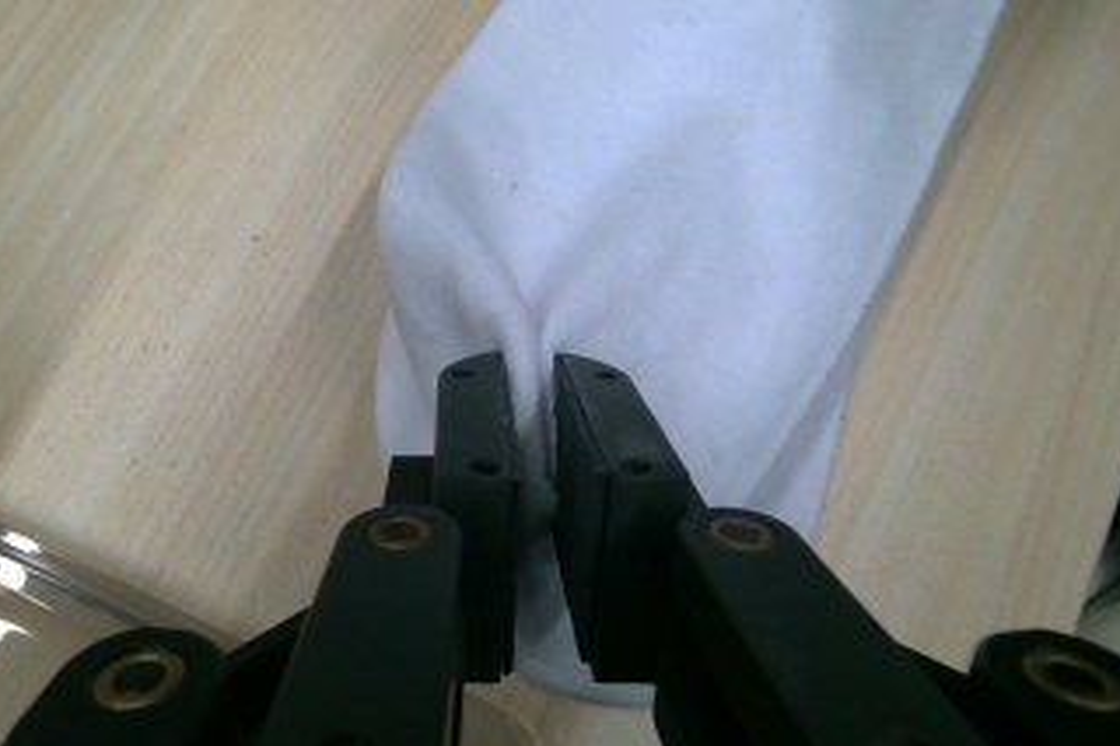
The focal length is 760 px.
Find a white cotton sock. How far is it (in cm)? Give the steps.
Pixel: (659, 176)
Edges: (383, 204), (850, 372)
Size in pixels = √((850 − 383)² + (372 − 204)²) = 496 px
Physical size ≈ 8.5 cm
Distance from the camera = focal length × physical size ÷ size in pixels = 760 × 8.5 ÷ 496 = 13.0 cm
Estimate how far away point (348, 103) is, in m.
0.145
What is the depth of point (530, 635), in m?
0.107
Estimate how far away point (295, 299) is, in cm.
13.7
